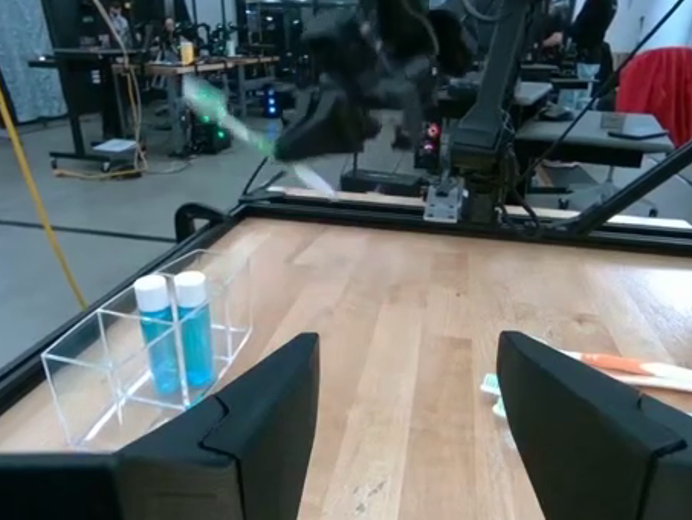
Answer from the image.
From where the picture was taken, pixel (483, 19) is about 0.62 m away.
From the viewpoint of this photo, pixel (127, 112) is 4.27 m away.
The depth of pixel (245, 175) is 4.06 m.
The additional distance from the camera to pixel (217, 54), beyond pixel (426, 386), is 4.59 m.
